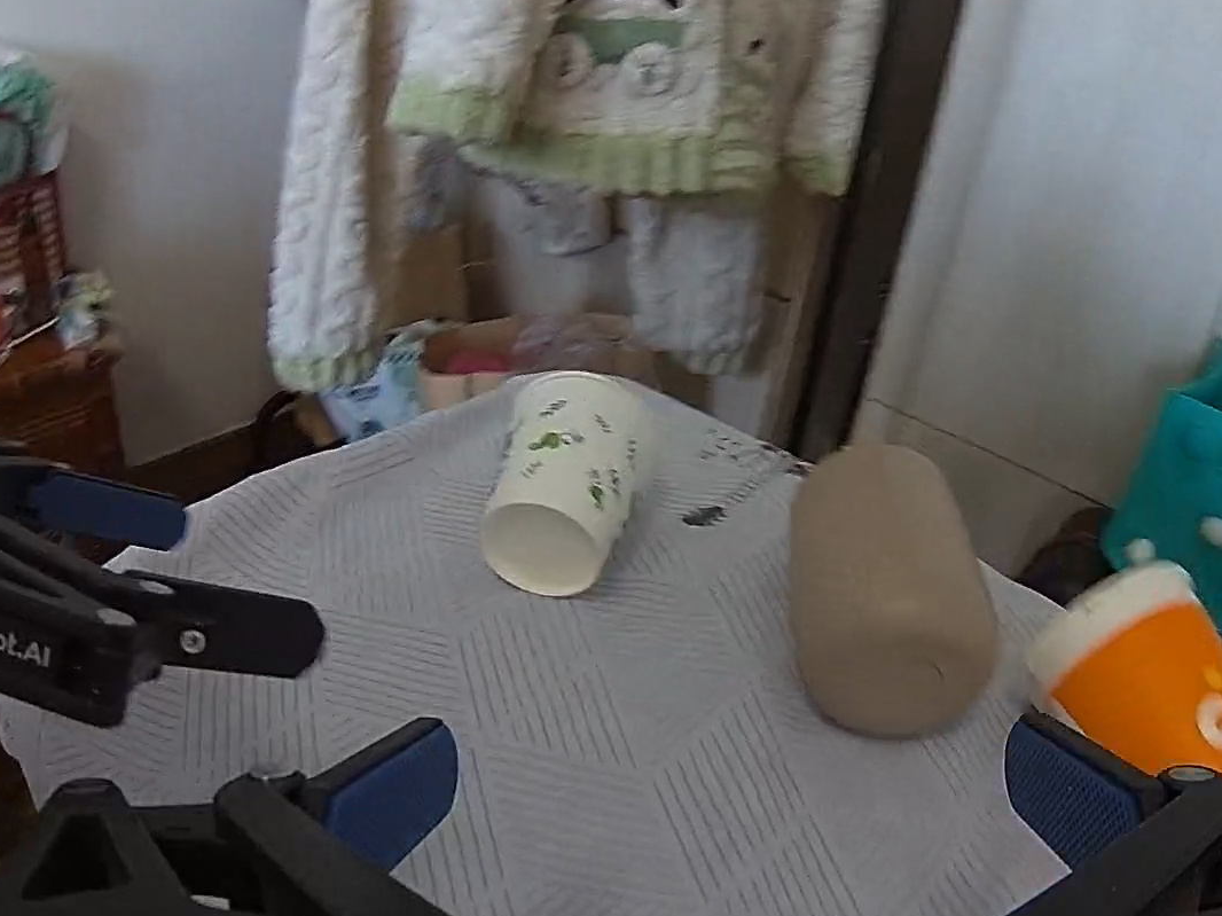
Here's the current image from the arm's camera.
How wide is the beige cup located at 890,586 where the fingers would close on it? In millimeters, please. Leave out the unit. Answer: 78
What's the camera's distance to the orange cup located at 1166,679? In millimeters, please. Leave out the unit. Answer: 281
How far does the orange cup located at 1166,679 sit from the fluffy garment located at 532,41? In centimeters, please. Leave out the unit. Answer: 61
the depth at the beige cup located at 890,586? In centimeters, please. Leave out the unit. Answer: 30
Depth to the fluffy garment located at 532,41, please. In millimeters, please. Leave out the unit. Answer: 577
